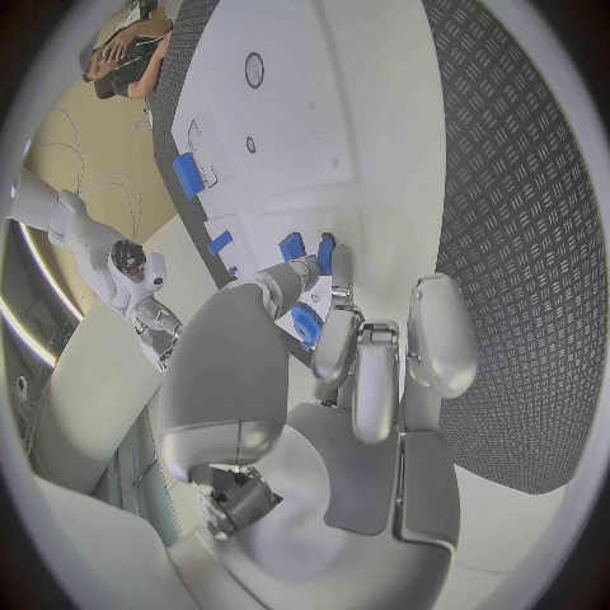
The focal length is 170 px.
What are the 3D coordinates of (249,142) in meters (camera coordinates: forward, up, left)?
(0.119, 0.113, 0.051)

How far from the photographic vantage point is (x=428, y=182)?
2.70 inches

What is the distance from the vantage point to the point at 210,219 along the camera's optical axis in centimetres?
28.7

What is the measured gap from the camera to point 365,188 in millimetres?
94

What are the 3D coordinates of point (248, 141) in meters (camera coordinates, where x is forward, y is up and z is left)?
(0.119, 0.115, 0.052)

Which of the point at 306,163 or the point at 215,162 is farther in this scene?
the point at 215,162

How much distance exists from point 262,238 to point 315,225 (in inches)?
3.72

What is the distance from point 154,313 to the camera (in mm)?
212

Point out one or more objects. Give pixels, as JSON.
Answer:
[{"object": "board", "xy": [369, 115]}]

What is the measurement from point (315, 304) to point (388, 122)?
16.5 cm

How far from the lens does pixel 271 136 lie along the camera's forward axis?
4.10 inches

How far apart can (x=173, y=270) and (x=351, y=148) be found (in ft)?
4.67

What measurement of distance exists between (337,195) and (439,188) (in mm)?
64

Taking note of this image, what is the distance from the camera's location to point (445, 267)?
9.0 centimetres

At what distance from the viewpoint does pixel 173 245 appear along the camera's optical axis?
1.06 metres

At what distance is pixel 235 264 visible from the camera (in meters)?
0.30

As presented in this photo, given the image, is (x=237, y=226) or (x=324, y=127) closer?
(x=324, y=127)

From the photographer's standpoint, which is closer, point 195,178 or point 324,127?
point 324,127
